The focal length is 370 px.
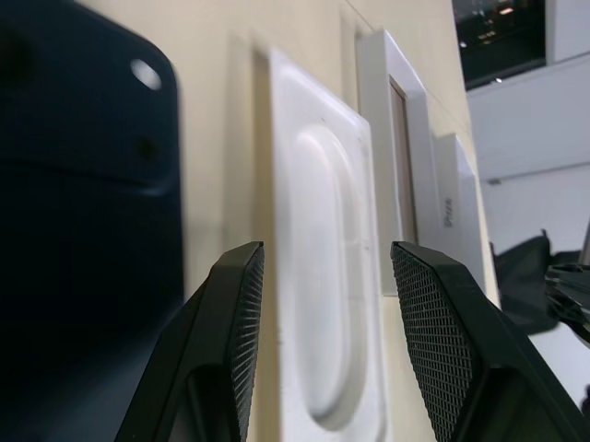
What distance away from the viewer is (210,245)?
0.406 feet

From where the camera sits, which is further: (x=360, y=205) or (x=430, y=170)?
(x=430, y=170)

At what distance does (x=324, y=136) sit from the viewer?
0.186 meters

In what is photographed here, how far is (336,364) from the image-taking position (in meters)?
0.172

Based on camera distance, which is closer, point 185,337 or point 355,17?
point 185,337

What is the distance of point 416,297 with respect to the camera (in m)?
0.085

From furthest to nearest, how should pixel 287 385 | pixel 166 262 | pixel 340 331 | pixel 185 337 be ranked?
pixel 340 331 → pixel 287 385 → pixel 166 262 → pixel 185 337

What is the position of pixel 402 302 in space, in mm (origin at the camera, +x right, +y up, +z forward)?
(29, -22, 98)

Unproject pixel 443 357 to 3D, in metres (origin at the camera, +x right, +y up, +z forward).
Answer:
(0.029, -0.026, 0.070)

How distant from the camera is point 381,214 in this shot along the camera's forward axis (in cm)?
22.5

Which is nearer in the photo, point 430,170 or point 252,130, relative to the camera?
point 252,130

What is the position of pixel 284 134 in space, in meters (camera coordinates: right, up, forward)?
(-0.004, 0.037, 0.154)

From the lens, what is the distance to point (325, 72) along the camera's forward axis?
0.729 ft

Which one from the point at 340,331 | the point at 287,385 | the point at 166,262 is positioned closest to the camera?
the point at 166,262

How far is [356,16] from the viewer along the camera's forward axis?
0.277 m

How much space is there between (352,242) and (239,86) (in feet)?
0.323

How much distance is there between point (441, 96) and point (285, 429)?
0.486 metres

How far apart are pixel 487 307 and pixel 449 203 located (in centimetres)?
30.2

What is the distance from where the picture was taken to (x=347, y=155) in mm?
197

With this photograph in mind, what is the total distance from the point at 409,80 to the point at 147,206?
27.6 cm

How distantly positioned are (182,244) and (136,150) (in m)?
0.028

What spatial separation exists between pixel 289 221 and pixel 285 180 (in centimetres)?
1.7

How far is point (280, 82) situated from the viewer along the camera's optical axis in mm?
156
